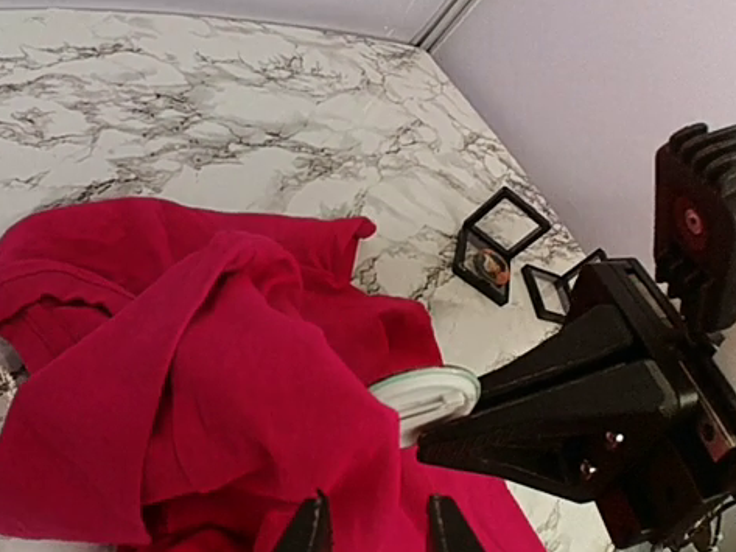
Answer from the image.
Is 0.1m more than the distance from the fingertips to the red cloth near 203,350? (yes/no)
Yes.
